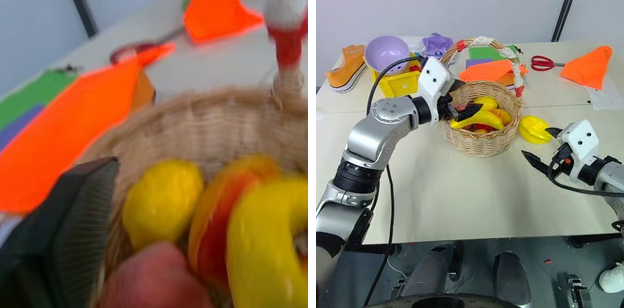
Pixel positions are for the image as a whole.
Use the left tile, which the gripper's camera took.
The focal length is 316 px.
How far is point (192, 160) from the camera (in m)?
0.274
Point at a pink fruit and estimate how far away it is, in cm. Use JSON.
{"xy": [157, 292], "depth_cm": 17.0}
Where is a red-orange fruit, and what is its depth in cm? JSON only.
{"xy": [215, 216], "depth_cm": 20.0}
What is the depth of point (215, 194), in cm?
21.5
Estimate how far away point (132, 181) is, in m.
0.252
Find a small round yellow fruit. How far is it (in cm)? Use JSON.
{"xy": [162, 203], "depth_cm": 22.8}
